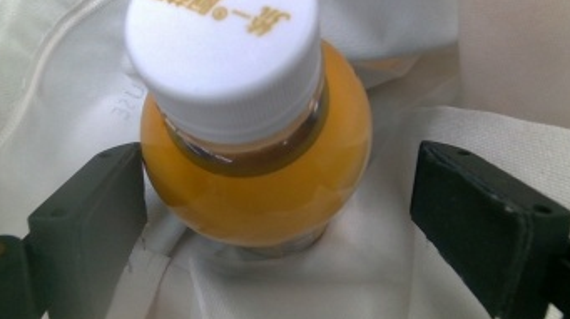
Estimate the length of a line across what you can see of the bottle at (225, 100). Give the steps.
True size ≈ 4.4 cm
Edges: (143, 112), (356, 81)
Size in pixels = √((356 - 143)² + (112 - 81)²) = 215 px
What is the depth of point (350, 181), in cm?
7.0
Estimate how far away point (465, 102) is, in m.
0.142
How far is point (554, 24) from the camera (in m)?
0.121
